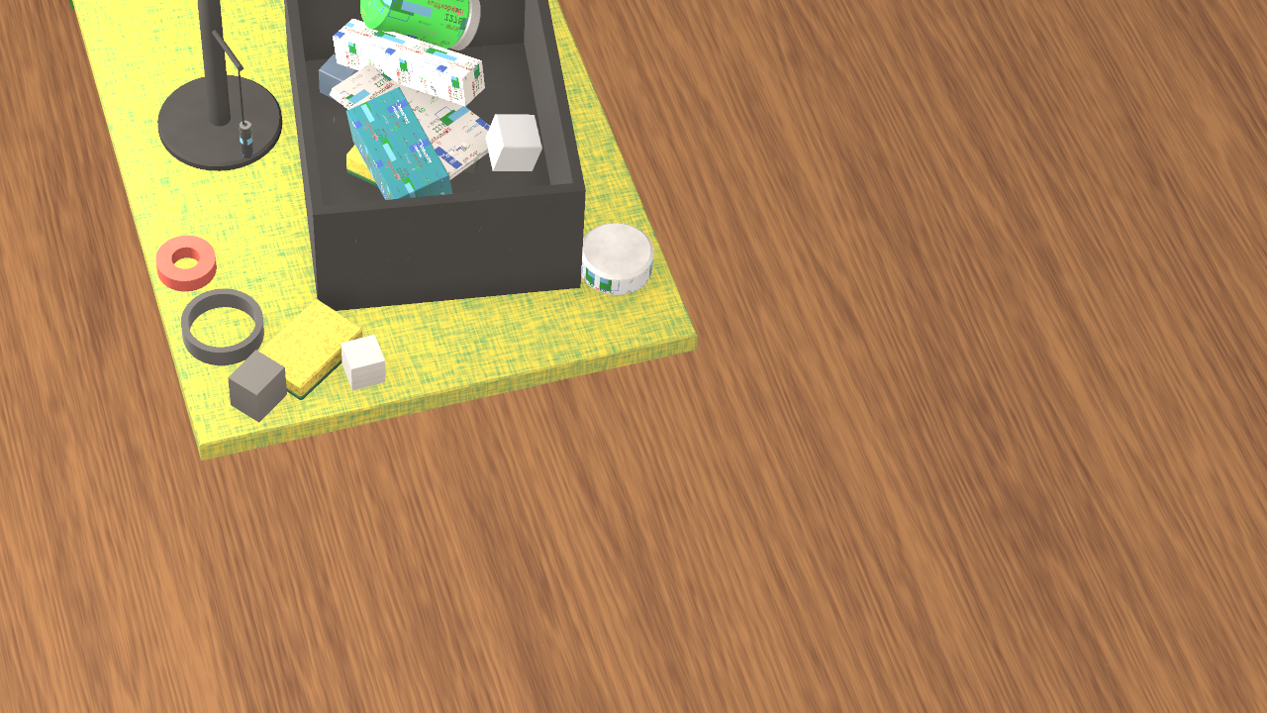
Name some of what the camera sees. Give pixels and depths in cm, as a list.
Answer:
- sponge [311,347]: 323.9 cm

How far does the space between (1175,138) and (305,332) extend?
2036 mm

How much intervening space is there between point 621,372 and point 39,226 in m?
0.952

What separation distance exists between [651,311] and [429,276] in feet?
0.845

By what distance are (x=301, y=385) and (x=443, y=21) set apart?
1.581 feet

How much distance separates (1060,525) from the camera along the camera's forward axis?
4.327 m

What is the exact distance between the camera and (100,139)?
470.1 cm

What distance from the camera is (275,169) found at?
3.430 metres

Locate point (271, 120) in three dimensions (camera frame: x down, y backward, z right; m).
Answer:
(-0.280, -3.458, -0.429)

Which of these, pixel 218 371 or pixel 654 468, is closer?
pixel 218 371

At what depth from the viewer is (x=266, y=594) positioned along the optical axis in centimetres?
418.6

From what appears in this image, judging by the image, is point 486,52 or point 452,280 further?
point 486,52

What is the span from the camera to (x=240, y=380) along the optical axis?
10.417 feet

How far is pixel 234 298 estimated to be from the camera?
3286 millimetres

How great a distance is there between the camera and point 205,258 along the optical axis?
10.885 feet

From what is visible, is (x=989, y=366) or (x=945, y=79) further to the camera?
(x=945, y=79)

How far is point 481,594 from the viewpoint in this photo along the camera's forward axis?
4204mm

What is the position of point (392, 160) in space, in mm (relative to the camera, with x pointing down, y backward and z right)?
(-217, -3233, -267)
